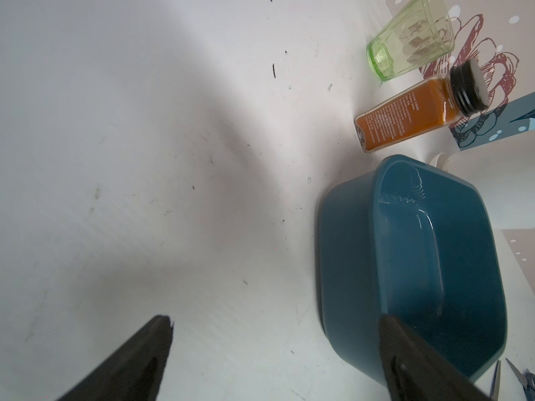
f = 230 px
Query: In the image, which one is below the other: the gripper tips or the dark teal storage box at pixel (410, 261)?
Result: the gripper tips
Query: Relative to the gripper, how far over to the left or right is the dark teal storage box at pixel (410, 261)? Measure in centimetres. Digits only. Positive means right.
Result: 15.4
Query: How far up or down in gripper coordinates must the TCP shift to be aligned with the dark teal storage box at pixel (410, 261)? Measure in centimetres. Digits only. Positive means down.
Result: 9.1
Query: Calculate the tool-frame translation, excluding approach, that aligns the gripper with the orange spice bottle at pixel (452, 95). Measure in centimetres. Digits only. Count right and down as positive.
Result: 14.9, -7.4
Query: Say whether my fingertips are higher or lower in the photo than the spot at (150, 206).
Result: lower
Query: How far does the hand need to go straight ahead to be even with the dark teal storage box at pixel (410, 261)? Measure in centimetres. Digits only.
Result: 13.6
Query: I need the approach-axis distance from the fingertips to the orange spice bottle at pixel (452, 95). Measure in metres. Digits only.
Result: 0.143
